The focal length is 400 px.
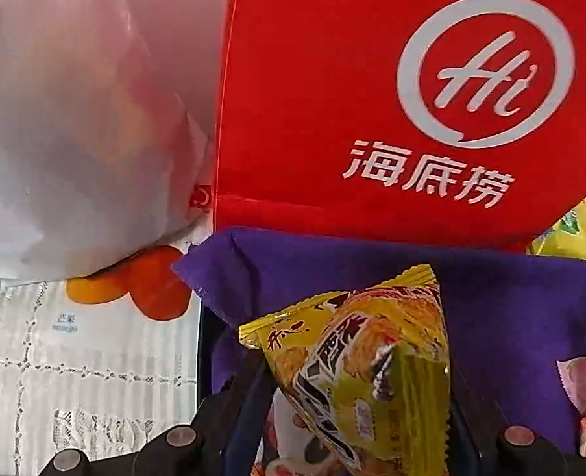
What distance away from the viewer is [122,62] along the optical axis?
16.2cm

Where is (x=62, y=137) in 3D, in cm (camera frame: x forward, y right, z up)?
(13.8, -9.4, 4.1)

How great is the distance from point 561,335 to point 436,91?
0.222m

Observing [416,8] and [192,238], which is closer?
[416,8]

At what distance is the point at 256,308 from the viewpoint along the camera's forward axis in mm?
226

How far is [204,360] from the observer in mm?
178

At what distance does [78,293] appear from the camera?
0.215 m

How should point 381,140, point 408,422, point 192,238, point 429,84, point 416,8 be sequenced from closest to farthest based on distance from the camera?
point 408,422 < point 416,8 < point 429,84 < point 381,140 < point 192,238

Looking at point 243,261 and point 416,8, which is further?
point 243,261

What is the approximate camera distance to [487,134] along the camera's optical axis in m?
0.174

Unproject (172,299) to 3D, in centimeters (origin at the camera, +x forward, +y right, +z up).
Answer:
(22.7, -7.2, -3.5)

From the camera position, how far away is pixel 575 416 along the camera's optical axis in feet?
0.696

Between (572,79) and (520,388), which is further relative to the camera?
(520,388)

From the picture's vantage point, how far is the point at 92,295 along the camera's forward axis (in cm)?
21.7

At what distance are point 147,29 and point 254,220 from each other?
0.150 m

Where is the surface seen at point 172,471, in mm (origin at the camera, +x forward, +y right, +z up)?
(65, -25, -44)

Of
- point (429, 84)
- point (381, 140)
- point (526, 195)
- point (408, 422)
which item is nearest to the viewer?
point (408, 422)

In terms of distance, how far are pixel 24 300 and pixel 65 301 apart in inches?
1.19

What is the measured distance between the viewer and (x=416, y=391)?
0.073 meters

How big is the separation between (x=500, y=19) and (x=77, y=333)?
10.17 inches

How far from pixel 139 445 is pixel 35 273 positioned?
0.363 feet

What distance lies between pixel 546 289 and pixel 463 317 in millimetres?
84

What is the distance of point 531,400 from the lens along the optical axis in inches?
8.63
